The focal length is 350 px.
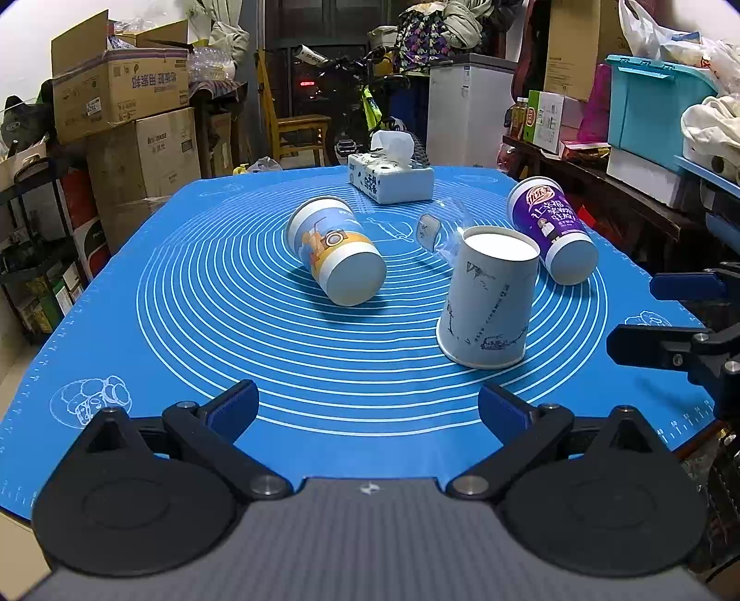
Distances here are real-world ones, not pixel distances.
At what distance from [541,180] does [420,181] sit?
0.577ft

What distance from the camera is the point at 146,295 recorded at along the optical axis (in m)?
0.28

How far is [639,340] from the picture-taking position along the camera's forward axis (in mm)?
114

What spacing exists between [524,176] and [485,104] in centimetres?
37.7

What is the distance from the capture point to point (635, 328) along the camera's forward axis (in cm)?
11.6

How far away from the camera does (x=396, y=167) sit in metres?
0.45

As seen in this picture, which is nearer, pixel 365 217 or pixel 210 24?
pixel 365 217

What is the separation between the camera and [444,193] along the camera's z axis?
20.50 inches

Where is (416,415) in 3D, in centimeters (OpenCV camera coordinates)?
(2.6, 6.3, 18.5)

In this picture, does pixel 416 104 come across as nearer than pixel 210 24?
No

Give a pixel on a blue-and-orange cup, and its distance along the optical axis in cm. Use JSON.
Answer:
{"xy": [335, 257], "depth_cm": 24.4}

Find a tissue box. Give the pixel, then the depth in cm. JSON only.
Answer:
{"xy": [393, 178], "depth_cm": 44.6}

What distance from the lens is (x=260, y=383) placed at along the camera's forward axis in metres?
0.20

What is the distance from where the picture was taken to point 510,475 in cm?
6.1

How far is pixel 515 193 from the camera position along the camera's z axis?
35.8 centimetres

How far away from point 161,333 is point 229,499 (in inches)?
9.14

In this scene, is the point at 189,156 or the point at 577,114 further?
the point at 189,156

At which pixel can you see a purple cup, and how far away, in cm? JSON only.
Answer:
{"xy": [552, 230], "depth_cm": 29.1}

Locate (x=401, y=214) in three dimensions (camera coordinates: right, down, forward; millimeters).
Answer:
(39, -113, 437)

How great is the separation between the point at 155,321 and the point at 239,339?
0.286 feet

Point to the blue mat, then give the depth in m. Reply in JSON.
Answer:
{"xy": [231, 323], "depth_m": 0.251}
